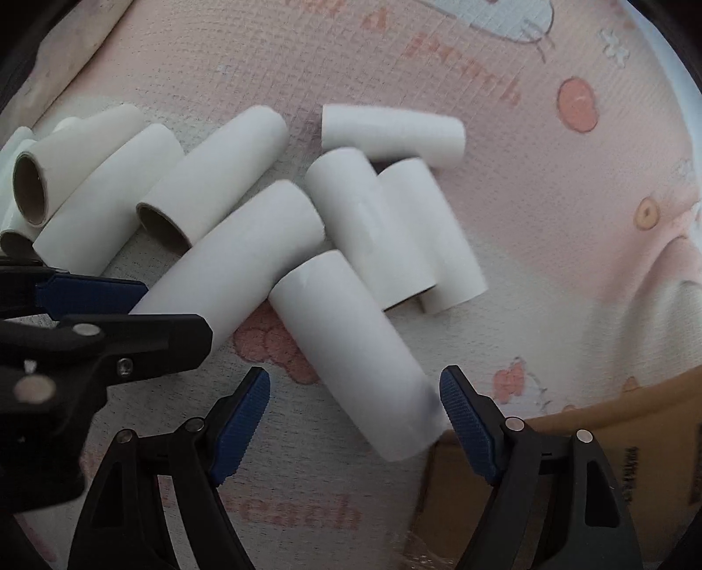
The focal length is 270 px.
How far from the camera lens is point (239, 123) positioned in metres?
0.12

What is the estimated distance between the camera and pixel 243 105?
141 millimetres

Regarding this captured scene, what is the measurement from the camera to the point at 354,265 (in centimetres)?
14.4

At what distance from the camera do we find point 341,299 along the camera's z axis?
0.383 ft

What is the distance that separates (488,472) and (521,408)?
16.0 centimetres

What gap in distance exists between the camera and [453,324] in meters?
0.17

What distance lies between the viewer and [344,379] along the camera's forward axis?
0.12 meters

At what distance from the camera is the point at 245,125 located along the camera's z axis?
120 millimetres

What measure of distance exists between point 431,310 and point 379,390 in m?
0.07

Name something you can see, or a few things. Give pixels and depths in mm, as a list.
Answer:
- slanted tube [356,351]: 114 mm

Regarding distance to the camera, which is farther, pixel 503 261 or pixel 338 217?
pixel 503 261

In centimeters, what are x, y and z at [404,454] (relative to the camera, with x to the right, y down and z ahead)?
(2.5, 7.5, 10.8)

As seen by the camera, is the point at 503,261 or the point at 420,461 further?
the point at 503,261

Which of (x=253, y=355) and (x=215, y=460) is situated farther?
(x=253, y=355)

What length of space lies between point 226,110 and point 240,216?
99 millimetres

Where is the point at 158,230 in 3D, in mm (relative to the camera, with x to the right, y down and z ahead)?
(-108, -35, 121)

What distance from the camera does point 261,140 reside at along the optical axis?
127 mm

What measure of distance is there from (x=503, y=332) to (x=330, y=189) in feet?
0.54
